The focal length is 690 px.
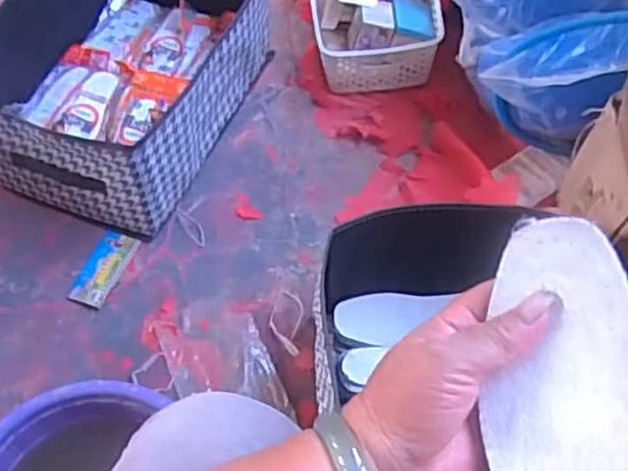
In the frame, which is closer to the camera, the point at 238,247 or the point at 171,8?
the point at 238,247

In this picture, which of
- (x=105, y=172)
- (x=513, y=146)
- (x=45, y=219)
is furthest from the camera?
(x=513, y=146)

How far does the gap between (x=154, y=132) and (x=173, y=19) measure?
1.285 ft

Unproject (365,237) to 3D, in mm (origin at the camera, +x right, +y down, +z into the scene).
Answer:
(59, 4, 817)

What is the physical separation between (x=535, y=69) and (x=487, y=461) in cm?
74.3

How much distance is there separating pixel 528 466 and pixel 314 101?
0.920 m

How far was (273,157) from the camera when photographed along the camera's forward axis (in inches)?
43.10

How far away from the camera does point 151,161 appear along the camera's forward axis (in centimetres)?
88.8

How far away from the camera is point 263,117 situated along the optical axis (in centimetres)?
114.6

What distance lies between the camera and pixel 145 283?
0.962 m

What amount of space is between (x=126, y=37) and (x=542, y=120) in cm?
66.8

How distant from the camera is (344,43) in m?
1.204

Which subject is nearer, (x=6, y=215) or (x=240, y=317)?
(x=240, y=317)

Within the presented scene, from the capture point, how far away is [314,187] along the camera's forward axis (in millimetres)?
1063

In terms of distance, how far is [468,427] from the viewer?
1.073ft

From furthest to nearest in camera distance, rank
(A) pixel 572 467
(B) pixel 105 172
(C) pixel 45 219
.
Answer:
(C) pixel 45 219, (B) pixel 105 172, (A) pixel 572 467

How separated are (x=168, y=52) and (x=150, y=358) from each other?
52.7cm

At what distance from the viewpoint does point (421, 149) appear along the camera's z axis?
1091 millimetres

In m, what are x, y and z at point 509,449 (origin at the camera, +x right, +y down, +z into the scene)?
(0.090, 0.100, 0.319)

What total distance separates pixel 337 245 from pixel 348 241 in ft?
0.047

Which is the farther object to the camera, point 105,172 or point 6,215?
point 6,215

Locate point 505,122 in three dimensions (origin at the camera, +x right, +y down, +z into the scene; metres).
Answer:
(0.277, -0.161, 1.060)

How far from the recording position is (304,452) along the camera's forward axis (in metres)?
0.307
